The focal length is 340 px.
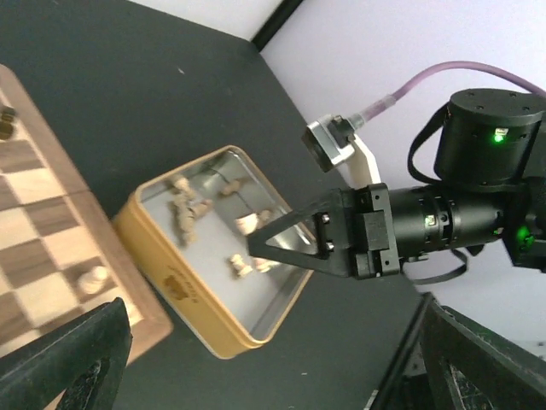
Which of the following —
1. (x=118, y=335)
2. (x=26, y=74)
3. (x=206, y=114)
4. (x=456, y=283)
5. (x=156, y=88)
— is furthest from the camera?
(x=456, y=283)

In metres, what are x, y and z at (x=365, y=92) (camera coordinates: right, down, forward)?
(0.201, -0.252, 0.733)

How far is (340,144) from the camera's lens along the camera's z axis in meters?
0.259

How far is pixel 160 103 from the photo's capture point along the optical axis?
0.459 m

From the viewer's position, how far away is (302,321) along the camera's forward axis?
424 mm

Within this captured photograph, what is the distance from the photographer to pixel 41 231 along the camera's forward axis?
25.0 centimetres

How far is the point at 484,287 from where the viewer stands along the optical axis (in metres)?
0.671

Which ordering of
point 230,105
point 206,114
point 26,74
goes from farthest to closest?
point 230,105 → point 206,114 → point 26,74

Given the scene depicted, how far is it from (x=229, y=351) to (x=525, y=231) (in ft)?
0.853

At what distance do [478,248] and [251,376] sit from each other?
24.4 centimetres

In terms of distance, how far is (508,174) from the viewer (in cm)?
22.9

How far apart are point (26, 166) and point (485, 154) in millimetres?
344

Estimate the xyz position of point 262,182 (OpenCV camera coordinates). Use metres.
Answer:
(-0.015, -0.032, 0.432)

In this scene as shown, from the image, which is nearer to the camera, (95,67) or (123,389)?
(123,389)

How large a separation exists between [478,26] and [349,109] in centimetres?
27.7

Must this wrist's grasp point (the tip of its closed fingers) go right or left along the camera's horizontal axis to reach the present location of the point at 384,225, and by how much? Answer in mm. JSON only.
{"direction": "right", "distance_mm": 75}

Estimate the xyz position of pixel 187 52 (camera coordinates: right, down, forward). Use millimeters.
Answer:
(-151, -269, 578)

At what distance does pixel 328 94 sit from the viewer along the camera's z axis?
0.781m

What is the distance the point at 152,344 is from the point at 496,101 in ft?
1.016

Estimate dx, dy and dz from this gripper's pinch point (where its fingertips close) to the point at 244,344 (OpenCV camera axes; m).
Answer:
(-0.027, 0.087, 0.198)

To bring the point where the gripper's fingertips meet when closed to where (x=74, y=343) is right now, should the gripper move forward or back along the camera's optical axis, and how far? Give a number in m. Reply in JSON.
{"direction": "back", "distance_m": 0.026}

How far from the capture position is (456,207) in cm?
25.3

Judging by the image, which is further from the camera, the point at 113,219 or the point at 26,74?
the point at 26,74

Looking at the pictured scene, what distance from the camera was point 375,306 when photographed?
0.558 m

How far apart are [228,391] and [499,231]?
0.272 metres

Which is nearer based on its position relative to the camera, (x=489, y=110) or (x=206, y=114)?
(x=489, y=110)

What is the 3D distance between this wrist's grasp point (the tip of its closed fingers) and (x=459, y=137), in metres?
0.201
